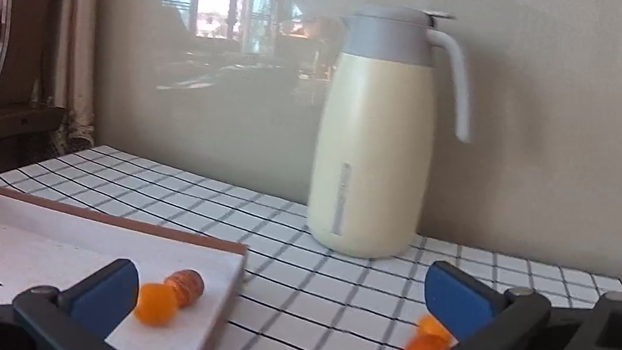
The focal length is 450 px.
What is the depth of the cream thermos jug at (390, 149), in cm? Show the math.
True size ≈ 27.1 cm
Endpoints: (369, 257), (418, 10)
Size in the image = √((418 - 369)² + (257 - 10)²) = 252 px
Depth = focal length · true size / size in the image = 450 · 27.1 / 252 = 48.4 cm
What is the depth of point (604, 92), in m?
0.452
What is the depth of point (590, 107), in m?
0.464
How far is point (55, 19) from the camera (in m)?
0.733
